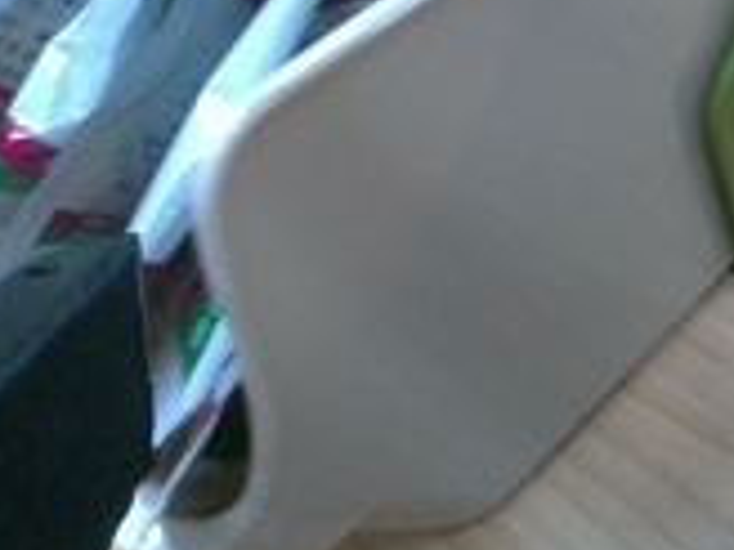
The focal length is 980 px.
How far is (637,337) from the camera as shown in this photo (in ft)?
0.587

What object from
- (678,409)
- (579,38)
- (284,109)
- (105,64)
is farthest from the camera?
(678,409)

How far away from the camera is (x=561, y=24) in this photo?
10.8 cm

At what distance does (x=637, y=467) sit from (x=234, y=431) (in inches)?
3.58

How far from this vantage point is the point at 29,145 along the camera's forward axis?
0.536 ft

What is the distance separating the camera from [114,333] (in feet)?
0.279

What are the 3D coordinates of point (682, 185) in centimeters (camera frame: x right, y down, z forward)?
(5.2, -1.5, 15.7)

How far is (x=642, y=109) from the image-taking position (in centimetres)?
13.2

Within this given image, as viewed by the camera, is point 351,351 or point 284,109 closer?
point 284,109

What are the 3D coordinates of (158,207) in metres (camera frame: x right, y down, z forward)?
(-0.027, -0.009, 0.131)

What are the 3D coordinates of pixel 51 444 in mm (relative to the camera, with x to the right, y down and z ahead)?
(-24, 13, 76)

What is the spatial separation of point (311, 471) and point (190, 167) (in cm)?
4.4

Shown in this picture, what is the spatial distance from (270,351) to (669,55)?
0.229ft

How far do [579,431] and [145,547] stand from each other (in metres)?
0.093

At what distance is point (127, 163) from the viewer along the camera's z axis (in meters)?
0.156

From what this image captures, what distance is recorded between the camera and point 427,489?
0.149m

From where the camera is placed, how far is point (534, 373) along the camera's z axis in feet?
0.509

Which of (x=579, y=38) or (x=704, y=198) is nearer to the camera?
(x=579, y=38)

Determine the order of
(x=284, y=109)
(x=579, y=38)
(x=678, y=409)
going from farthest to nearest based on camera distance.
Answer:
(x=678, y=409) > (x=579, y=38) > (x=284, y=109)

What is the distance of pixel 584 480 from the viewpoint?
0.584ft

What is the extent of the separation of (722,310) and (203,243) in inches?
5.54

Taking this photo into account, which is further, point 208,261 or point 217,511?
point 217,511
